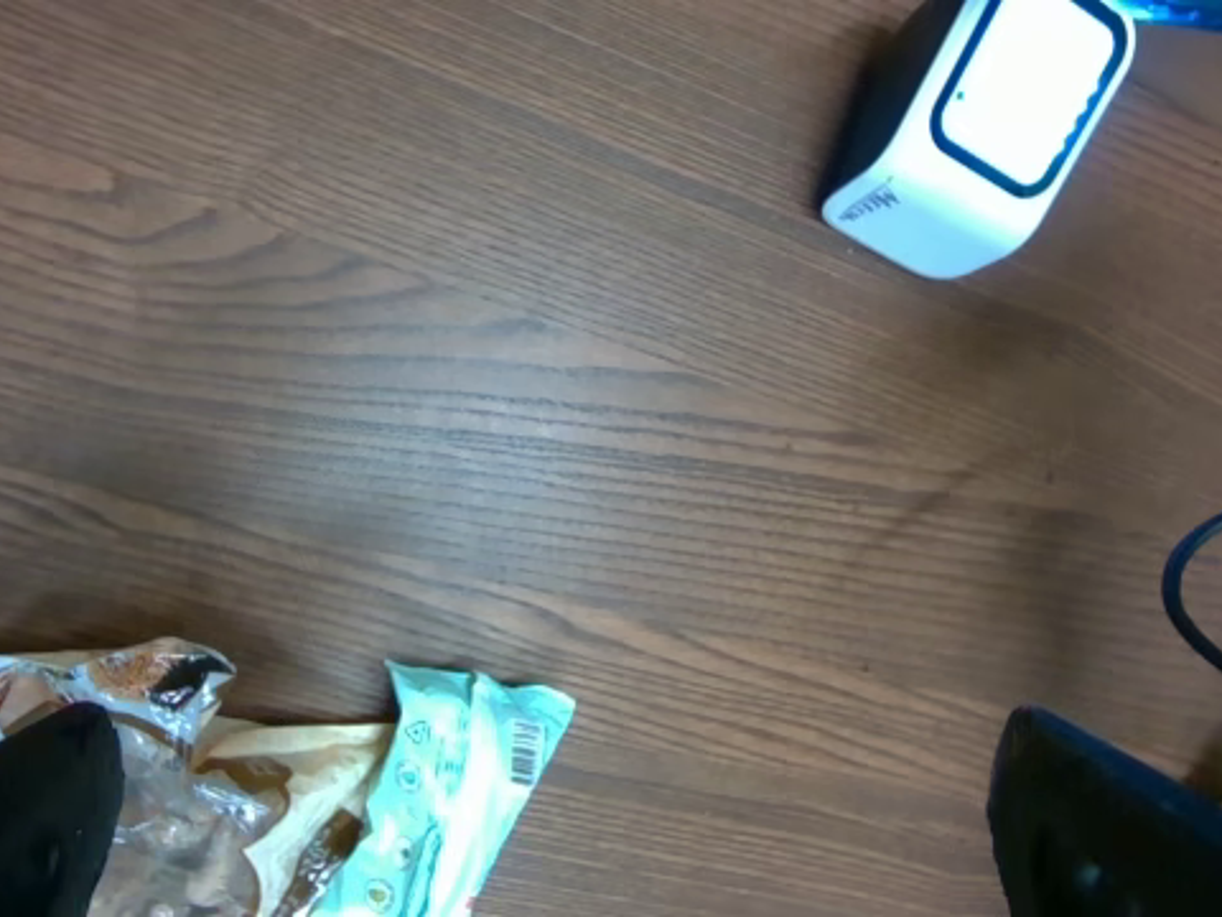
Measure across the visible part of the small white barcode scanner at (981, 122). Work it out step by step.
Actual span ≈ 10.9 cm
Edge pixels: (874, 61), (1067, 171)
Span in the image = √((1067 - 874)² + (171 - 61)²) = 222 px
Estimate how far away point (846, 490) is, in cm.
42.6
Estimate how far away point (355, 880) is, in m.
0.32
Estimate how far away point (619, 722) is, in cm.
38.8
